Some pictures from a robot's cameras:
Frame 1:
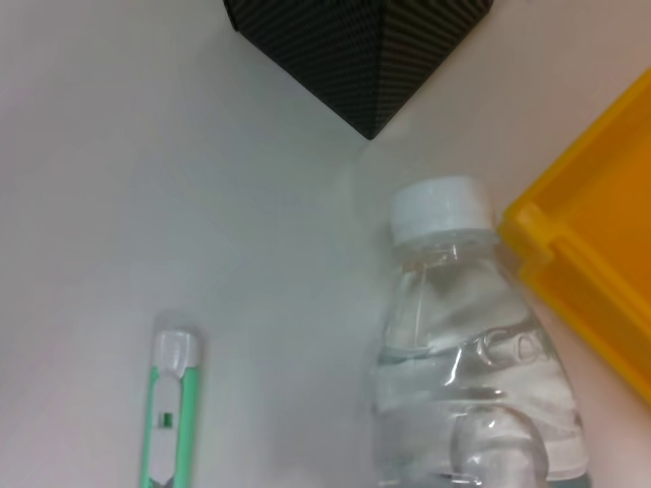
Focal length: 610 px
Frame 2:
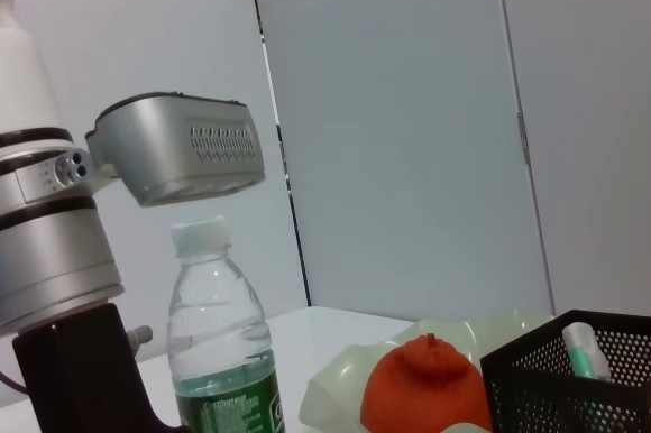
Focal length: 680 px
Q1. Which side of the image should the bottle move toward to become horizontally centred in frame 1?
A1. Left.

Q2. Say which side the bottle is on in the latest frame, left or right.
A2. Left.

